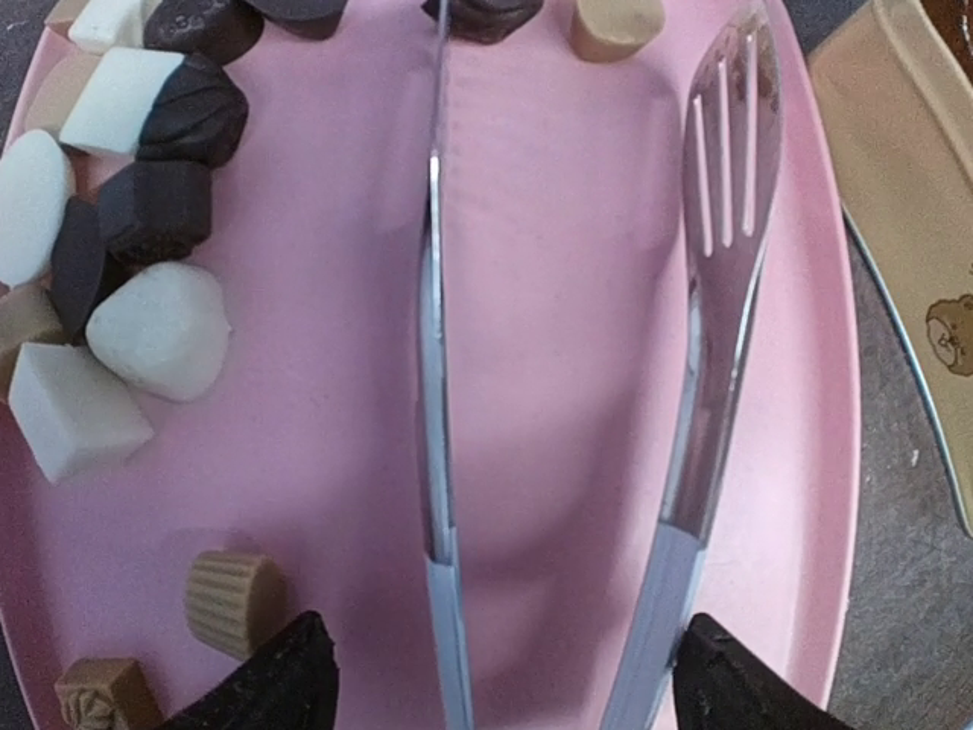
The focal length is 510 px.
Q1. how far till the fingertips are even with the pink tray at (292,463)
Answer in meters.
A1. 0.022 m

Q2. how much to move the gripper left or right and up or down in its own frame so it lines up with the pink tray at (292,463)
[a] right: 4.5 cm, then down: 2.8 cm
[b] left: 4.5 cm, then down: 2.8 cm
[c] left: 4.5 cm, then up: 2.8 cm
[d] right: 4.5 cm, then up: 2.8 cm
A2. c

